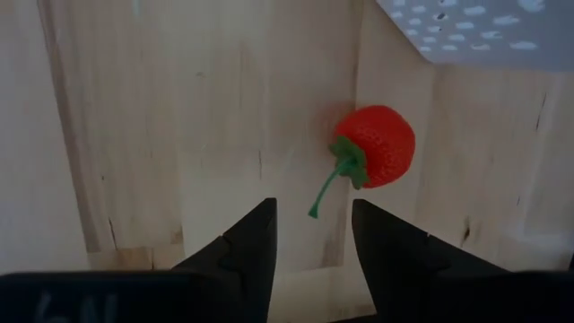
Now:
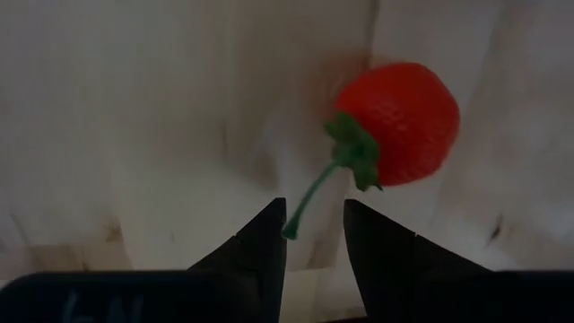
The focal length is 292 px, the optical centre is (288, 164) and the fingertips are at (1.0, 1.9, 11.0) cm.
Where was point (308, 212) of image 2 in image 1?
[323, 204]
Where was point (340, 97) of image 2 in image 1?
[339, 129]
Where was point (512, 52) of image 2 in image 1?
[447, 98]
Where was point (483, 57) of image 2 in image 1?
[429, 102]
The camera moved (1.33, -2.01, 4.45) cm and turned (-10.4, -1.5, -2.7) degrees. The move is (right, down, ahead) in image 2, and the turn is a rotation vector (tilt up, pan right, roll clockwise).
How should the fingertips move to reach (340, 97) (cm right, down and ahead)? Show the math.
In image 1: (339, 129)
Lens distortion: small
Corrected for the turn = (339, 129) rotated by (10.4, 1.5, 2.7) degrees = (352, 76)
Disparity in y = 76 - 97 = -21 px
Pixels from centre = 76 - 164 = -88 px
Depth = (focal length · move down - pixels from centre · move ahead) / disparity = (292 · (-2.01) - (-88) · 4.45) / (-21) = (-586.92 - (-391.6)) / (-21) = -195.32 / (-21) = 9.3 cm
Right of the camera = (x - centre x) · depth / focal length = (340 - 288) · 9.3 / 292 = 1.7 cm
Down from the camera = (y - centre y) · depth / focal length = (97 - 164) · 9.3 / 292 = -2.1 cm
Offset = (right, down, depth) - fingertips = (1.7, -2.1, 9.3) - (1.0, 1.9, 11.0) = (0.7, -4.0, -1.7) cm
Between the fingers? no
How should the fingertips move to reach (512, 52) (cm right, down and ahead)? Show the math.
In image 1: (447, 98)
Lens distortion: small
Corrected for the turn = (447, 98) rotated by (10.4, 1.5, 2.7) degrees = (471, 46)
Disparity in x = 471 - 512 = -41 px
Pixels from centre = 471 - 288 = 183 px
Depth = (focal length · move right - pixels from centre · move ahead) / disparity = (292 · 1.33 - 183 · 4.45) / (-41) = (388.36 - 814.35) / (-41) = -425.99 / (-41) = 10.4 cm
Right of the camera = (x - centre x) · depth / focal length = (512 - 288) · 10.4 / 292 = 8.0 cm
Down from the camera = (y - centre y) · depth / focal length = (52 - 164) · 10.4 / 292 = -4.0 cm
Offset = (right, down, depth) - fingertips = (8.0, -4.0, 10.4) - (1.0, 1.9, 11.0) = (7.0, -5.9, -0.6) cm
Between the fingers? no
